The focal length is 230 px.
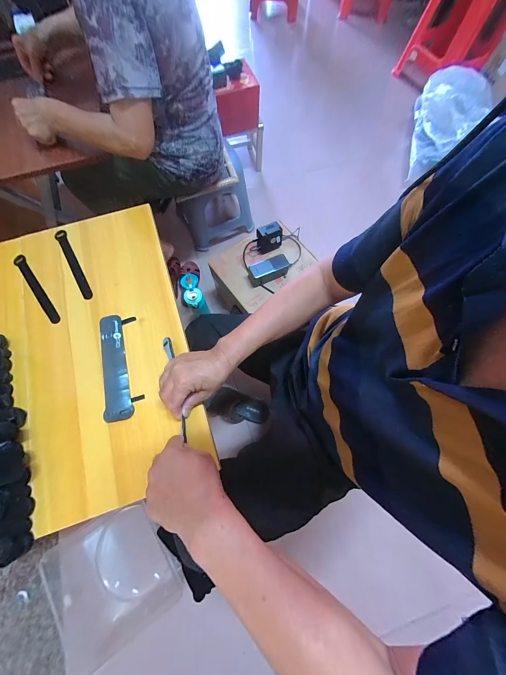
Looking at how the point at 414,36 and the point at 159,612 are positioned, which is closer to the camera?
the point at 159,612

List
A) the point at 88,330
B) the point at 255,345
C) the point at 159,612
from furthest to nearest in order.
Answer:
the point at 159,612, the point at 88,330, the point at 255,345

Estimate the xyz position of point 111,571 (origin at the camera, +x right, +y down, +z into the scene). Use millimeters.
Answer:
(-444, 736, 739)

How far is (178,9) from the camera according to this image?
0.458 metres

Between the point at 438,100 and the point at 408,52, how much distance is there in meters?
0.745

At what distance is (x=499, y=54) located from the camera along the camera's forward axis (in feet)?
3.868

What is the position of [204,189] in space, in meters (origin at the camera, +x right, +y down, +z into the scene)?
(-0.167, -0.506, 0.806)

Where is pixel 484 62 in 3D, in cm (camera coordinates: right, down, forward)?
(126.6, -150.4, 128.6)

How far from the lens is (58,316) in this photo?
1.566 feet

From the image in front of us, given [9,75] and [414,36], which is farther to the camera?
[414,36]

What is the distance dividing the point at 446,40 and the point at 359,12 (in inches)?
27.55

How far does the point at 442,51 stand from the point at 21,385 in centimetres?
273.2

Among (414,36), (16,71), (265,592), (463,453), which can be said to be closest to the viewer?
(463,453)

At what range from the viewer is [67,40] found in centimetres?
57.1

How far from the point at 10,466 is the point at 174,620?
31.19 inches

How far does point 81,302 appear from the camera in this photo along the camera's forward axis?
1.578 feet

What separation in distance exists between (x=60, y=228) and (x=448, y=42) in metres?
2.471

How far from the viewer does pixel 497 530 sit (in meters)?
0.168

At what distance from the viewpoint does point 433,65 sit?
61.93 inches

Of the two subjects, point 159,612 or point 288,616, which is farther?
point 159,612

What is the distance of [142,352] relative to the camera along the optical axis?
0.449m

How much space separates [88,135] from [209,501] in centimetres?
72.2

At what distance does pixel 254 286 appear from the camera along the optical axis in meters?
0.798
